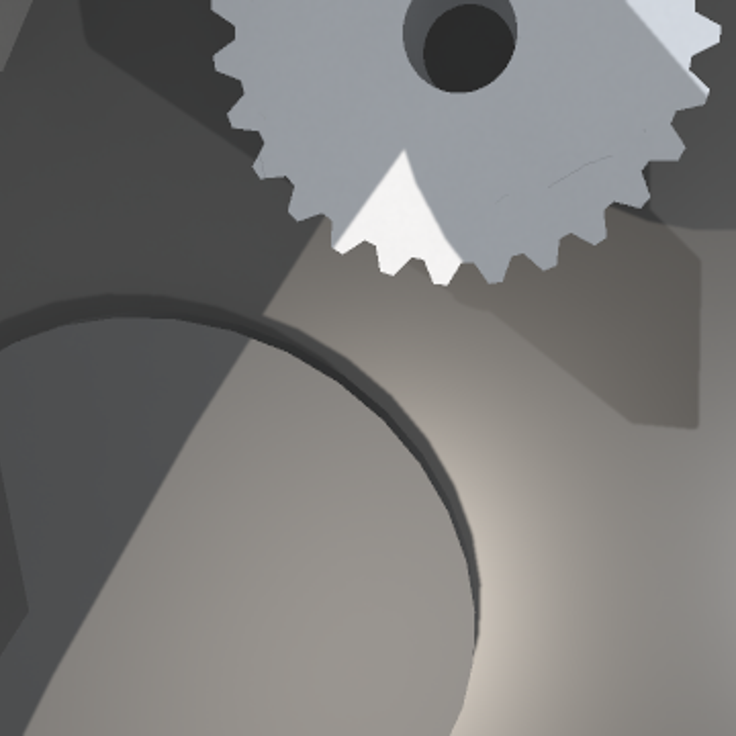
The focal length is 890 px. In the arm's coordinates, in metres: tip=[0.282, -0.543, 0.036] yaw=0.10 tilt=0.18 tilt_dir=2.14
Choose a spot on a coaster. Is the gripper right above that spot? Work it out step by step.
Coaster: pixel (209, 540)
Where the gripper would land: (440, 449)
Offset right in the picture ≈ -0.034 m
Offset up in the picture ≈ -0.015 m
Picture right, in the arm's axes = (cos(yaw), sin(yaw)) = (cos(0.10), sin(0.10)) = (0.995, 0.100)
Picture up, in the arm's axes = (-sin(yaw), cos(yaw)) = (-0.100, 0.995)
Move = offset right × picture right + offset up × picture up = -0.034 × (0.995, 0.100) + (-0.015) × (-0.100, 0.995) = (-0.032, -0.018) m
Goal = tip + move = (0.282, -0.543) + (-0.032, -0.018) = (0.250, -0.561) m
Distance to move = √((-0.032)² + (-0.018)²) = 0.037 m
Lined up (within 0.02 m)? 0.037 ≥ 0.02, so no
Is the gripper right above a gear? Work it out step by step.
Gear: pixel (469, 148)
Where the gripper would land: (440, 449)
Offset right in the picture ≈ 0.003 m
Offset up in the picture ≈ 0.044 m
Picture right, in the arm's axes = (cos(yaw), sin(yaw)) = (cos(0.10), sin(0.10)) = (0.995, 0.100)
Picture up, in the arm's axes = (-sin(yaw), cos(yaw)) = (-0.100, 0.995)
Move = offset right × picture right + offset up × picture up = 0.003 × (0.995, 0.100) + 0.044 × (-0.100, 0.995) = (-0.001, 0.044) m
Goal = tip + move = (0.282, -0.543) + (-0.001, 0.044) = (0.281, -0.499) m
Distance to move = √((-0.001)² + 0.044²) = 0.044 m
Lined up (within 0.02 m)? 0.044 ≥ 0.02, so no
